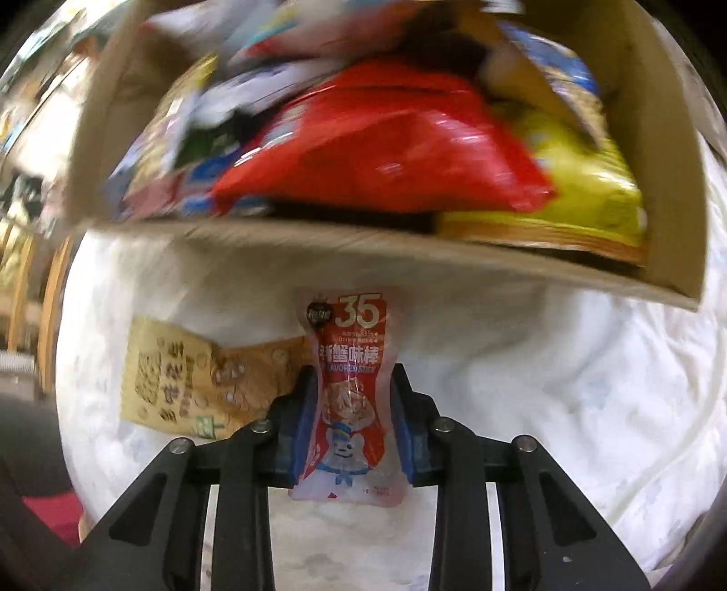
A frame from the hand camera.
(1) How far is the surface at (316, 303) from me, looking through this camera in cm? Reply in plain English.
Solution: The surface at (316, 303) appears at a camera distance of 12.4 centimeters.
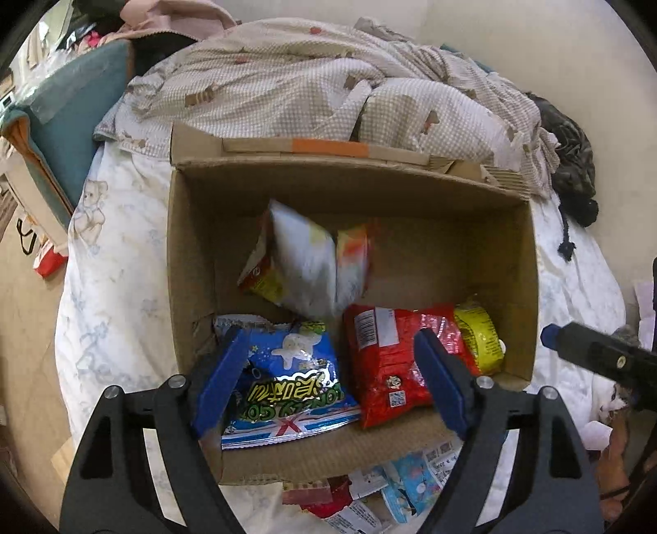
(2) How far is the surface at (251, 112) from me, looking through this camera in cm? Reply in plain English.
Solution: The surface at (251, 112) appears at a camera distance of 36.2 centimeters.
